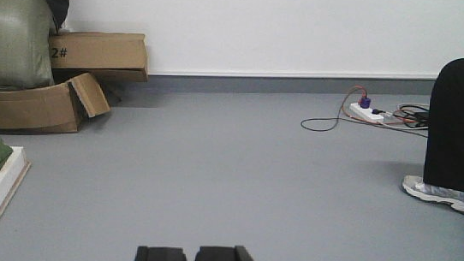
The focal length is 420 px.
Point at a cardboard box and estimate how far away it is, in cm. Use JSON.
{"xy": [116, 56], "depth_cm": 221.3}
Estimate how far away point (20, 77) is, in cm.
192.3
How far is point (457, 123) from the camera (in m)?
1.566
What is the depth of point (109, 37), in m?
2.279
